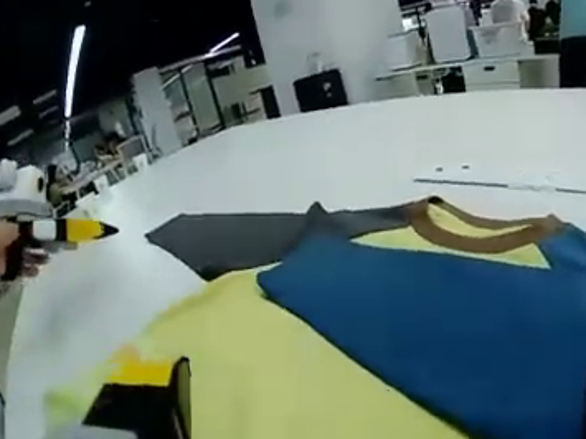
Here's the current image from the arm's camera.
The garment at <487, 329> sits 17 centimeters from the camera.
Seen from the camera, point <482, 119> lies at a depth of 57 centimeters.
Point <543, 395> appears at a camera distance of 11 centimeters.
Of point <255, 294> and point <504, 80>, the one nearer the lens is point <255, 294>.
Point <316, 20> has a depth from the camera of 251 centimeters.
